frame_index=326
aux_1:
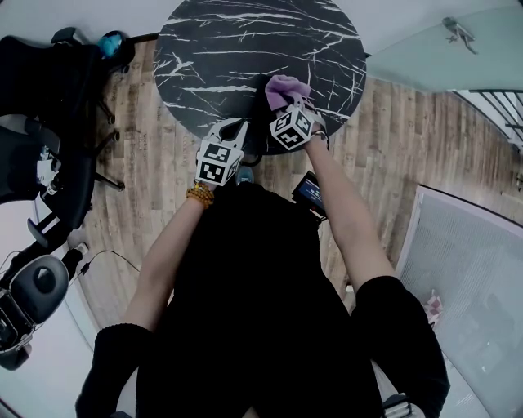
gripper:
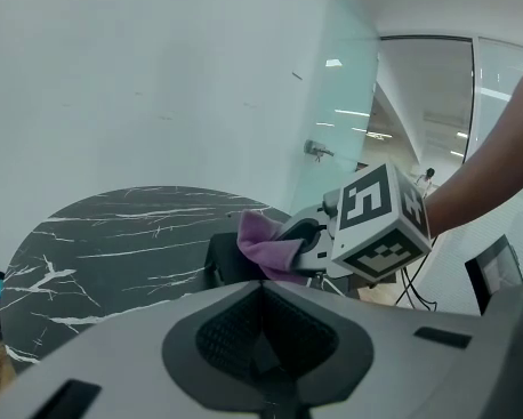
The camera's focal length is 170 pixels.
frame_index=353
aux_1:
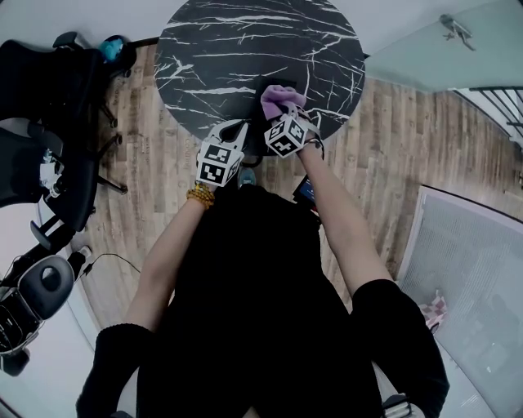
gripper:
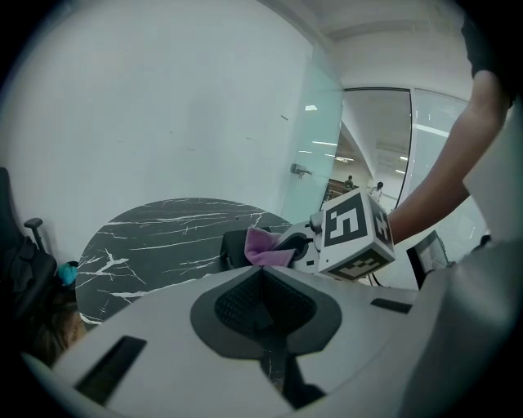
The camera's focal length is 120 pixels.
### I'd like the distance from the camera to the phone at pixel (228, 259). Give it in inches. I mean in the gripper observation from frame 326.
9.1

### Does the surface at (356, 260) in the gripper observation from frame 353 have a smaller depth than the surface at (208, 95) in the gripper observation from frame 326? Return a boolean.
True

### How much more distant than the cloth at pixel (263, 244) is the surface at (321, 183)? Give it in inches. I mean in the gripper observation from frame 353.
45.4

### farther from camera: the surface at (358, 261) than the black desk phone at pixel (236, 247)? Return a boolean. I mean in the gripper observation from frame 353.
False

